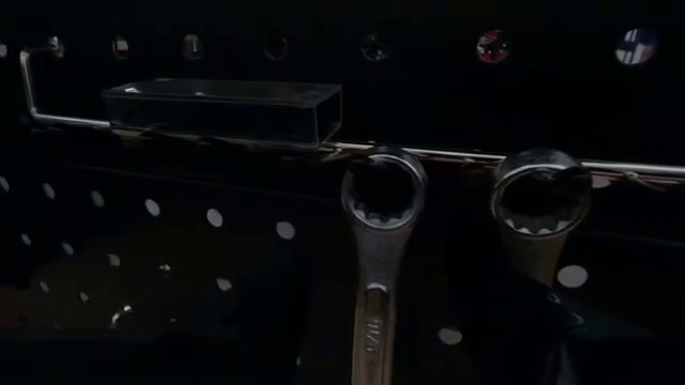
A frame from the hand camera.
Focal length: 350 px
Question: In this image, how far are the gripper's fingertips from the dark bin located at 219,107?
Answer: 63 mm

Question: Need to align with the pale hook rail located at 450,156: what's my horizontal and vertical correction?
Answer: 17 mm right, then 33 mm up

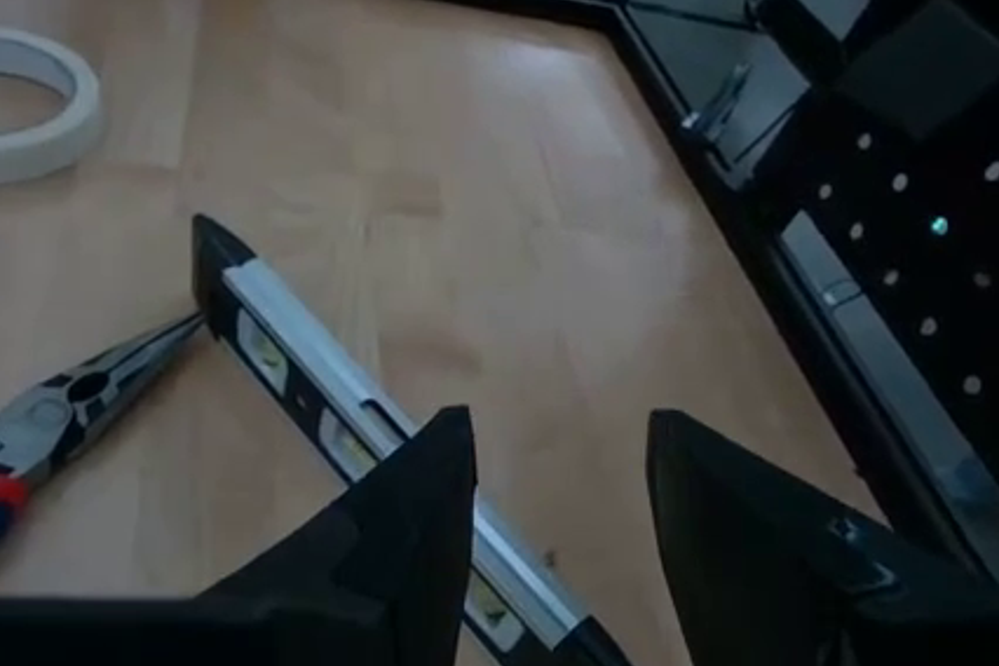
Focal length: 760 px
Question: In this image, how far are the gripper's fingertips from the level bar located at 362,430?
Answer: 145 mm

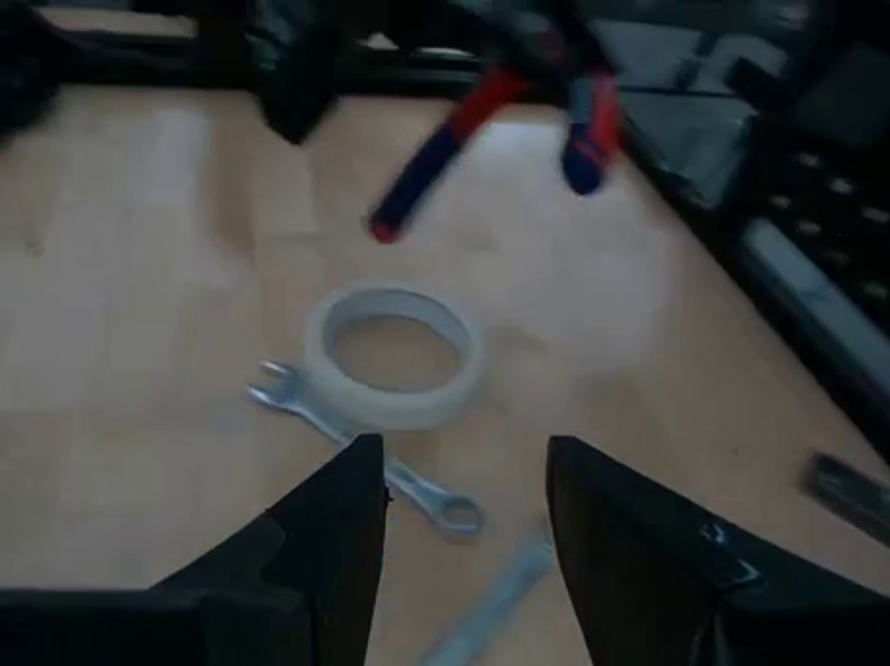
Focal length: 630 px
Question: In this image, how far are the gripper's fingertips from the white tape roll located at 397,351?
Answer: 254 mm

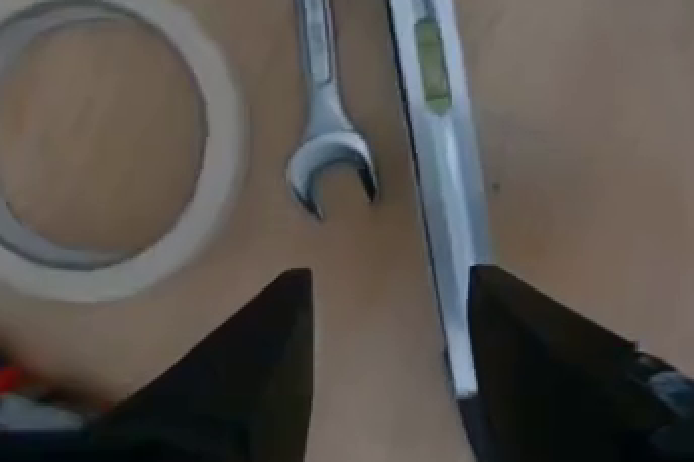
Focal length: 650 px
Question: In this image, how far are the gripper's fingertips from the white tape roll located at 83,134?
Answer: 141 mm

